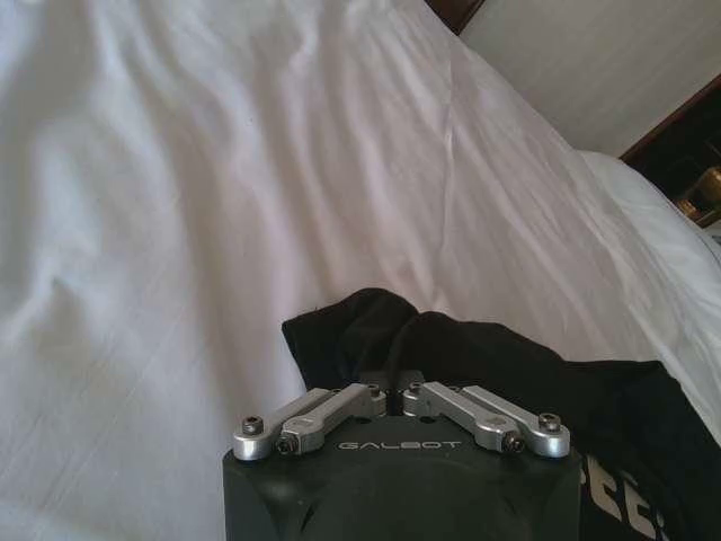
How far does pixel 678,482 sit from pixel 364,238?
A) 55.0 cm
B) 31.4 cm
B
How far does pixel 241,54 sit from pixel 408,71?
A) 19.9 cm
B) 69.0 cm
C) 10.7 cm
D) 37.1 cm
D
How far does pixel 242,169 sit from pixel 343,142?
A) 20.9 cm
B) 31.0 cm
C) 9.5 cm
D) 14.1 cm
D
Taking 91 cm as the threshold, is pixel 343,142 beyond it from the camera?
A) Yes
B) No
B
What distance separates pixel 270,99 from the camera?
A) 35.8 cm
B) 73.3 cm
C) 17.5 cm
A
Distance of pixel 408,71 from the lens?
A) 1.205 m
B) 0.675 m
B
